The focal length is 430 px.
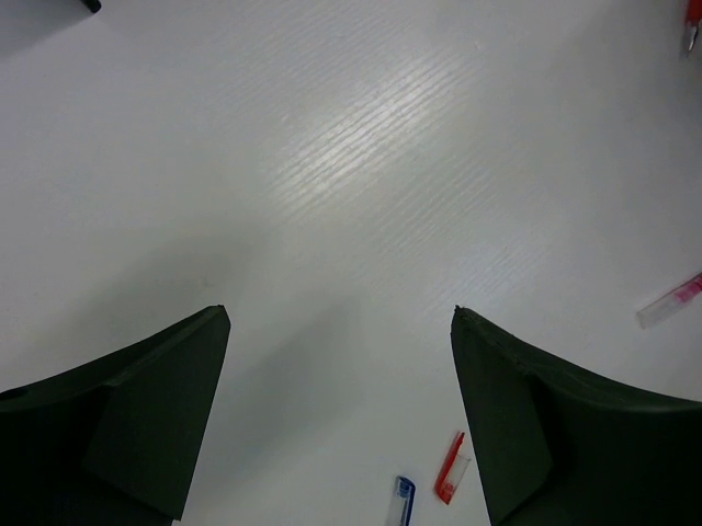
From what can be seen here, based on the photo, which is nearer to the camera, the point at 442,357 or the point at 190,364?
the point at 190,364

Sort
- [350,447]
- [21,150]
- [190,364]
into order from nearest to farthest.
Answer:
1. [190,364]
2. [21,150]
3. [350,447]

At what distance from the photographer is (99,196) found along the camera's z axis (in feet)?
0.770

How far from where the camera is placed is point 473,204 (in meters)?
0.281

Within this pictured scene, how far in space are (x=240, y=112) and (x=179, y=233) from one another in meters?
0.078

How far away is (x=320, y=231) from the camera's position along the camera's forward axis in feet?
0.860

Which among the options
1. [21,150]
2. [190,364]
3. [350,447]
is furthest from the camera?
[350,447]

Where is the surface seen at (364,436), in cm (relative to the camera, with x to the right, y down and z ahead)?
(0.6, 11.4, 28.1)

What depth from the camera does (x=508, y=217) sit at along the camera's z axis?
0.943ft

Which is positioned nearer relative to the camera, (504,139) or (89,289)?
(89,289)

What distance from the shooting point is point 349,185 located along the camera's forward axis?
263mm

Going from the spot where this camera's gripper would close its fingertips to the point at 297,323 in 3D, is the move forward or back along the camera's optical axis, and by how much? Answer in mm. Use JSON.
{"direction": "forward", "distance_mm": 116}

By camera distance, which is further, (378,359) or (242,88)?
(378,359)

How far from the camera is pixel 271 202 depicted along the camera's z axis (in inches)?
10.01

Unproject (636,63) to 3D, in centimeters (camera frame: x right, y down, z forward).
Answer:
(19.6, -14.0, 29.6)

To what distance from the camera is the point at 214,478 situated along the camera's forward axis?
0.263 m

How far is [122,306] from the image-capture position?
242 mm

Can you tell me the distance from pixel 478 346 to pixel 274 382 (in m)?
0.177

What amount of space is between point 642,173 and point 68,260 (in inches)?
14.81

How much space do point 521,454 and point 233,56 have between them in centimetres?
24.3

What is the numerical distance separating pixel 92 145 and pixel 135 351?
0.180 m

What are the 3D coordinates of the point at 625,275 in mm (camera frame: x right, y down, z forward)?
(198, 9, 311)

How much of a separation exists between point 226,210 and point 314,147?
6.4 centimetres

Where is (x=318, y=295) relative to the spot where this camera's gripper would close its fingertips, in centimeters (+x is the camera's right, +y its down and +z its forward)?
(-1.6, 0.1, 11.6)

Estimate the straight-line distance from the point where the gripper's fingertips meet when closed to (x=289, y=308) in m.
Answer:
0.119

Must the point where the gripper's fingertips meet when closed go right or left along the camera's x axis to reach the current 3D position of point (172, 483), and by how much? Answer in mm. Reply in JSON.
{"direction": "left", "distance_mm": 39}

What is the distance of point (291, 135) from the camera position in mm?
253
